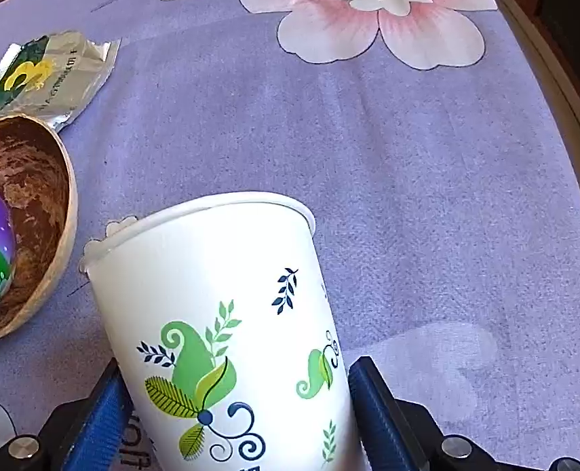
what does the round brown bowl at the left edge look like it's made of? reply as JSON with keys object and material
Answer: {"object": "brown bowl", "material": "looks like wood or coconut shell"}
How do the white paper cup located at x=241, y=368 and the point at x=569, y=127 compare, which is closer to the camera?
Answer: The closer one is the white paper cup located at x=241, y=368.
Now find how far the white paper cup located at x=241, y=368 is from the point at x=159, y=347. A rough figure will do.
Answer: 2 cm or so.
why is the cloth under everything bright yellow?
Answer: It's not yellow, the cloth is purple with some pale flowers.
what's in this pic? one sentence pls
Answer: A white cup with a green and navy leaf pattern is between dark gripper fingers over a purple floral cloth, with part of a brown bowl and a shiny packet at the left.
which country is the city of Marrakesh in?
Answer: Morocco
